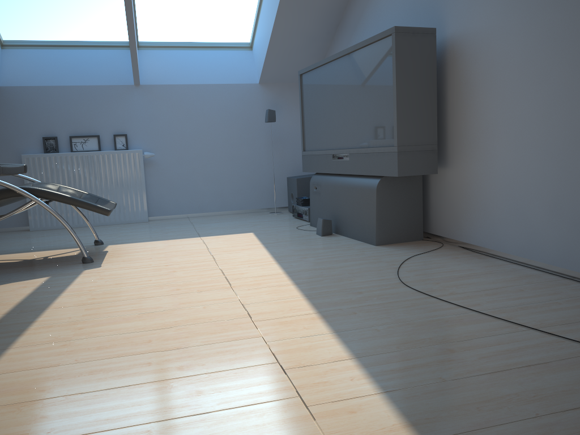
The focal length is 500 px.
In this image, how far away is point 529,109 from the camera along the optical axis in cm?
267

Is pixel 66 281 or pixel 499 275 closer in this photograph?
pixel 499 275

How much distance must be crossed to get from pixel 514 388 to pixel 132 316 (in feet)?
5.11

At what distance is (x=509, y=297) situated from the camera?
224cm

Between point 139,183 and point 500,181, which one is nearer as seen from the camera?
point 500,181

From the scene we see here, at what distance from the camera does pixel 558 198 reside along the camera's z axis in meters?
2.53

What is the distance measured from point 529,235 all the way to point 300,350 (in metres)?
1.65

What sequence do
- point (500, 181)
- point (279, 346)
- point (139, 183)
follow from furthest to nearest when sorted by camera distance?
point (139, 183) > point (500, 181) > point (279, 346)

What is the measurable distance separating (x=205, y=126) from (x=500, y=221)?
146 inches

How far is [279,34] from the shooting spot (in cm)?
513

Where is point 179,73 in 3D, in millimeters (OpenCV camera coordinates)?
(-1244, -1621, 5670)

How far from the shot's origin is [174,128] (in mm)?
5649

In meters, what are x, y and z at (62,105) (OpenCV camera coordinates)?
(-2.41, -1.19, 5.32)

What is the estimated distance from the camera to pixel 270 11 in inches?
199

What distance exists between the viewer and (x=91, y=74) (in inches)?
214

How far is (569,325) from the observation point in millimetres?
1858

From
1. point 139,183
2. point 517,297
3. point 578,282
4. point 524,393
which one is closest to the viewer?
point 524,393

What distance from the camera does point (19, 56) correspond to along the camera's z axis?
5342 mm

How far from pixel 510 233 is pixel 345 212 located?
137cm

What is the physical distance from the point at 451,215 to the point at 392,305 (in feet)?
4.84

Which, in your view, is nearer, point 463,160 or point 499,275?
point 499,275

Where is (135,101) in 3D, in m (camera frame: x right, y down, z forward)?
(-1.69, -1.28, 5.51)

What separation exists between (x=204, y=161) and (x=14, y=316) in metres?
3.66
